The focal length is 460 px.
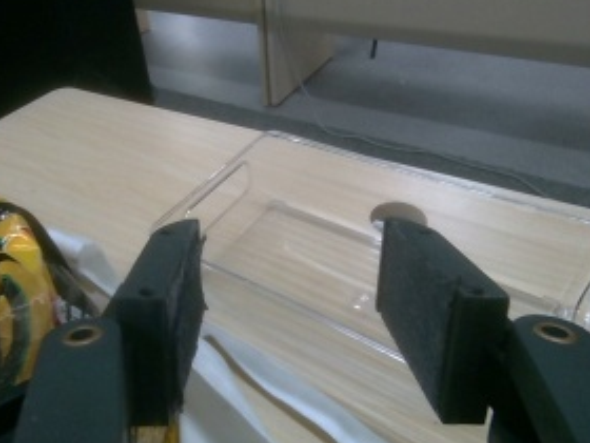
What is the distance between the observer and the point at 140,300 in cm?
6.6

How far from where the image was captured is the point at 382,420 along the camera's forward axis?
0.940 ft

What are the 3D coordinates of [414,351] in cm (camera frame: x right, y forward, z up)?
(2.1, 8.6, -2.4)

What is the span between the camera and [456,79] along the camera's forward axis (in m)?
2.015

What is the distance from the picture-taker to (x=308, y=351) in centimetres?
32.3

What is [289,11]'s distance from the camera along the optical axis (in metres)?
1.611

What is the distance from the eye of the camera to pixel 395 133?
171.6 centimetres

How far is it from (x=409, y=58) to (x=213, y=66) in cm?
92.5

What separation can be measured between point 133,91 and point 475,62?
1.513 meters

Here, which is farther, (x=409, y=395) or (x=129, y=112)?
(x=129, y=112)

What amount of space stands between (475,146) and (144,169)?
1.403 meters

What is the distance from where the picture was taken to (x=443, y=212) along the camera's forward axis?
42.9 cm

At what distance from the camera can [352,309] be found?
0.351 metres

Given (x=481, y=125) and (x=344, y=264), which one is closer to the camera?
(x=344, y=264)

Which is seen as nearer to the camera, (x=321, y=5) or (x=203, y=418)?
(x=203, y=418)

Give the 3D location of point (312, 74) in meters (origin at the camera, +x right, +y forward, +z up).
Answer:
(0.075, 2.080, 0.657)

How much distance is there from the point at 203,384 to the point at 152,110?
1.482 ft

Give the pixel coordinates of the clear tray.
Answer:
(323, 239)
